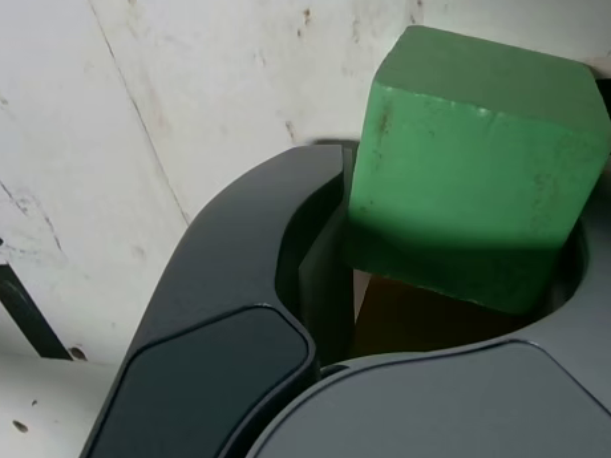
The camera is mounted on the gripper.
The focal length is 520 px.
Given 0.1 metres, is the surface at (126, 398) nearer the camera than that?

yes

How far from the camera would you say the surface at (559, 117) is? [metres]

0.081 metres

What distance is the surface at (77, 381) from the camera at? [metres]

0.251 metres

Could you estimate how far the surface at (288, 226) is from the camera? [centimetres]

9.2 centimetres

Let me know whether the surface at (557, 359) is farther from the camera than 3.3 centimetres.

yes

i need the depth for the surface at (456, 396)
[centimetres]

5.8 centimetres

